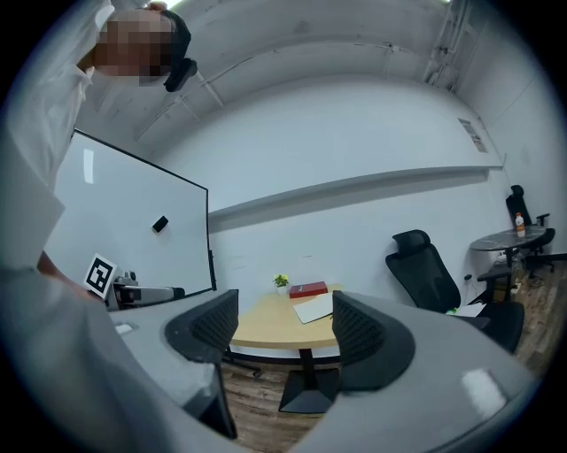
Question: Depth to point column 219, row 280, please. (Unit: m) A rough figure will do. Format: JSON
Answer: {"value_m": 1.16}

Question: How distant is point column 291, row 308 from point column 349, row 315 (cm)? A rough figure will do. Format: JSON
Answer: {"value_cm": 73}

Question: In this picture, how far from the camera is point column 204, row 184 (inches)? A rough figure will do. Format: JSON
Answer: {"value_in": 47}

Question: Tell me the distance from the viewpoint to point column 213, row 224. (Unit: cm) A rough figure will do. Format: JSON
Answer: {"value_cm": 128}

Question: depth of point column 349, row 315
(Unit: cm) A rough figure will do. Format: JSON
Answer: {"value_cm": 7}

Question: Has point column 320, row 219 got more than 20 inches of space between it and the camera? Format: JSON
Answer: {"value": true}

